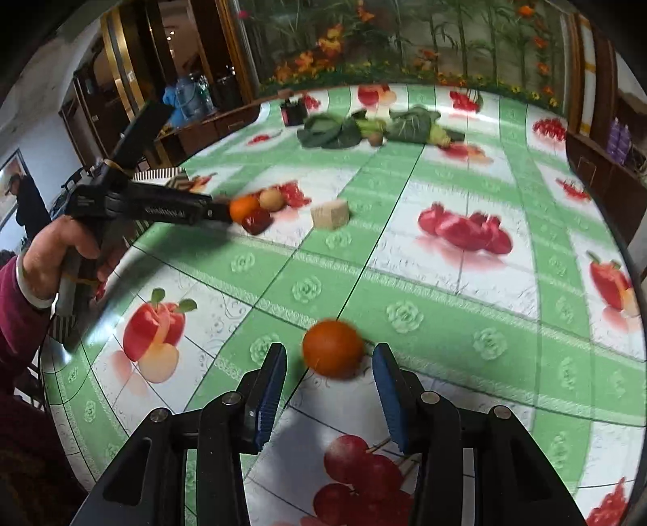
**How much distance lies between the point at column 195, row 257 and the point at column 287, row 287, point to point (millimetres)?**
113 millimeters

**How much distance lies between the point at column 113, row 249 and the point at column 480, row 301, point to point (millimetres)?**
302 millimeters

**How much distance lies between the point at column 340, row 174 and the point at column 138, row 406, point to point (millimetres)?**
304 millimeters

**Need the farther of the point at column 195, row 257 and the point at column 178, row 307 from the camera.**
the point at column 195, row 257

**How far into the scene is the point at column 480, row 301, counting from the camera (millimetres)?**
143 millimeters

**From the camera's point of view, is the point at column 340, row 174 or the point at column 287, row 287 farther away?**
the point at column 340, row 174

